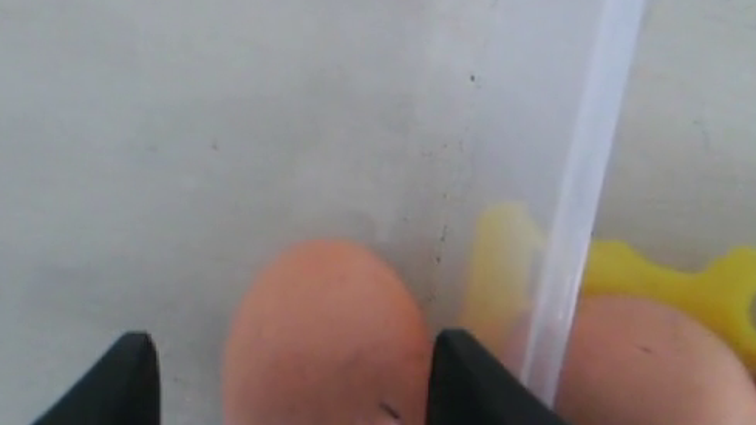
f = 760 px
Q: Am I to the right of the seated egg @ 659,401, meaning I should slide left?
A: No
